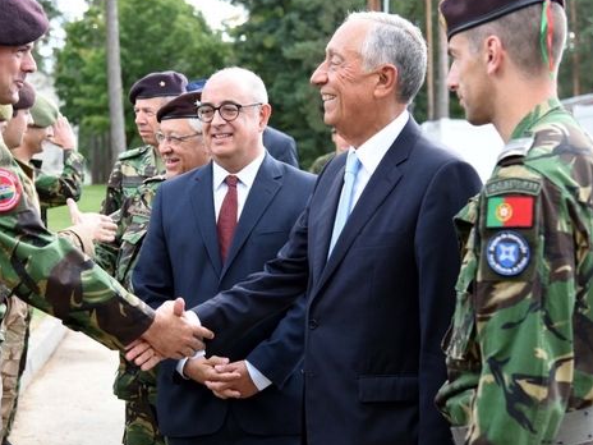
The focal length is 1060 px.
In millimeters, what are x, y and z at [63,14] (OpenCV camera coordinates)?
(-9209, -8200, 41663)

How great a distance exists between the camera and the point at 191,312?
400 cm

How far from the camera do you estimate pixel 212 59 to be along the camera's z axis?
54079 mm

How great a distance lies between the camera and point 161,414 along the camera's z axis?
4266 mm

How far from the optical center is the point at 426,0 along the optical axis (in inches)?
1724

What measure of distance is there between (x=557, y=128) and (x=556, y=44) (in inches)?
10.5

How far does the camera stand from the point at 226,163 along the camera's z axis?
456cm

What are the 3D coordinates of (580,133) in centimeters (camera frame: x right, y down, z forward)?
(68, -21, 255)

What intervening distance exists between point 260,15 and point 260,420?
4714 centimetres

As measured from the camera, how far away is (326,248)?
346 cm

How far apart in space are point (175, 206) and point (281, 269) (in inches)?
28.3

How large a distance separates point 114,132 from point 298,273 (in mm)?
23158

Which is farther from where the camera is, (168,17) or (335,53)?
(168,17)

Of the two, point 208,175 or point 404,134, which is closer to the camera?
point 404,134

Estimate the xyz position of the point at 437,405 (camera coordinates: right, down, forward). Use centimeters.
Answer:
(37, 47, 276)

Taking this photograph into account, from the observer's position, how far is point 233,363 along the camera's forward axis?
4119 mm

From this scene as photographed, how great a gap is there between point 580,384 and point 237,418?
191 centimetres

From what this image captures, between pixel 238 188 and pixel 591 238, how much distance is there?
2.32 m

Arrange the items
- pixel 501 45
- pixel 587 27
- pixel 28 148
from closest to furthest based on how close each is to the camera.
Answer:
pixel 501 45 < pixel 28 148 < pixel 587 27

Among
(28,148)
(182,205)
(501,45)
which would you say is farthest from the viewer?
(28,148)

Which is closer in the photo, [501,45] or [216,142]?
[501,45]

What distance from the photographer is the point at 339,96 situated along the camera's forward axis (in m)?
3.58

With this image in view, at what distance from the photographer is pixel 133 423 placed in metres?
5.33
